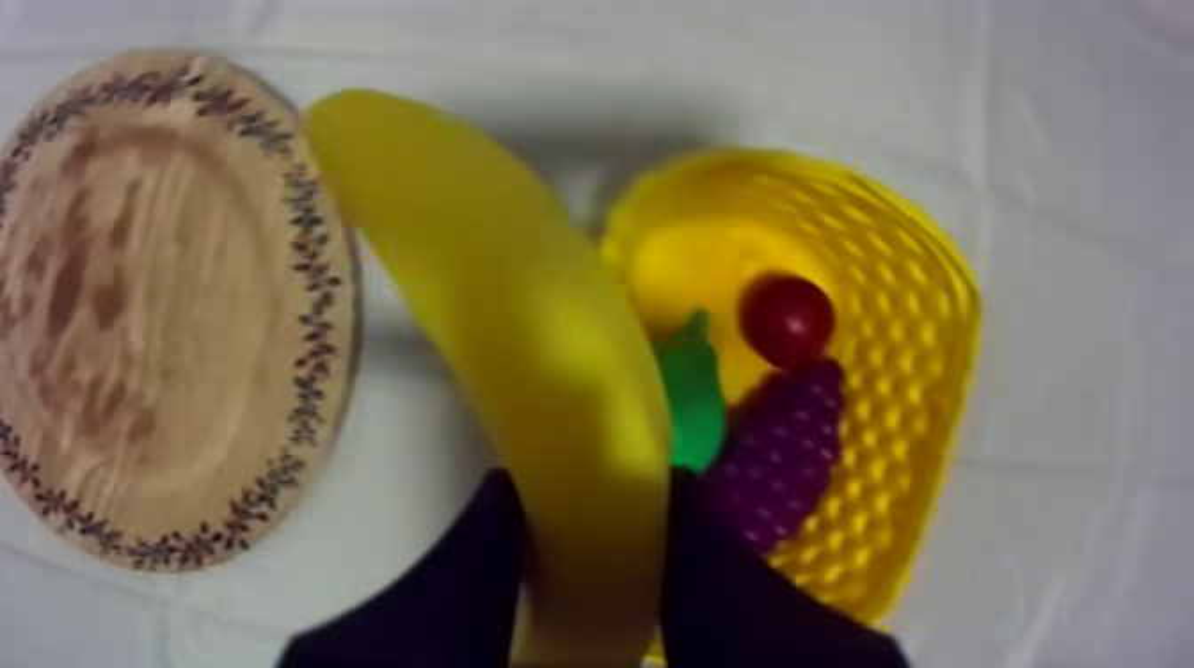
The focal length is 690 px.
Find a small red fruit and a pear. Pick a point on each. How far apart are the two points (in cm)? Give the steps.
Small red fruit: pixel (788, 317), depth ≈ 33.0 cm
Pear: pixel (693, 400), depth ≈ 30.5 cm
Gap in the image plane ≈ 6.2 cm
Depth gap = 33.0 - 30.5 = 2.5 cm
Total distance = sqrt(gap in the image plane^2 + depth gap^2) = sqrt(6.2^2 + 2.5^2) = 6.7 cm
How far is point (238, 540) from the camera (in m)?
0.330
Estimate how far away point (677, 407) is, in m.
0.302
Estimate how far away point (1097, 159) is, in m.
0.384
